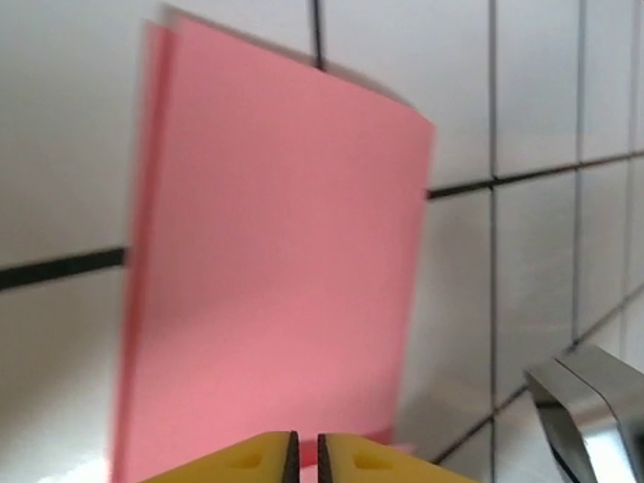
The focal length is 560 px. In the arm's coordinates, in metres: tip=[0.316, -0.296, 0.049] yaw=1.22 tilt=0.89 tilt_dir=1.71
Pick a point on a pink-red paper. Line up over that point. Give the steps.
Pink-red paper: at (277, 223)
Going straight down, the gripper lands at: (174, 401)
Offset right in the image ≈ 0.031 m
Offset up in the image ≈ 0.039 m
Image right, in the arm's axes = (cos(yaw), sin(yaw)) = (cos(1.22), sin(1.22)) = (0.344, 0.939)
Image up, in the arm's axes = (-sin(yaw), cos(yaw)) = (-0.939, 0.344)
Move = offset right × image right + offset up × image up = 0.031 × (0.344, 0.939) + 0.039 × (-0.939, 0.344) = (-0.026, 0.043) m
Goal = tip + move = (0.316, -0.296) + (-0.026, 0.043) = (0.290, -0.253) m
Distance to move = √((-0.026)² + 0.043²) = 0.050 m
Lined up before moving (within 0.02 m)? 0.050 ≥ 0.02, so no
